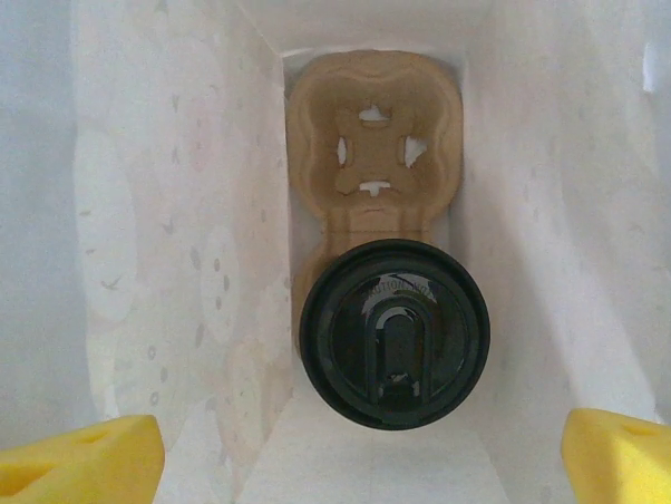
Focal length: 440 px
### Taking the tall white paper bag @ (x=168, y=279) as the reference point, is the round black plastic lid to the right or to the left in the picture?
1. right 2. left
1.

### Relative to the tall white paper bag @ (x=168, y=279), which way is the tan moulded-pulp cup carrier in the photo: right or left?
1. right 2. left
1.

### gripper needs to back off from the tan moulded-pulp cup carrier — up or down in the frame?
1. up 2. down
2.

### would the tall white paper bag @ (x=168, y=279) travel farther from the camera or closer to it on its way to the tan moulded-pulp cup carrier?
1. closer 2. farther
2.

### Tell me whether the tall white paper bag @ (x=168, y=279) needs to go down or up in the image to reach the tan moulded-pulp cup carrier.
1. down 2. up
2.

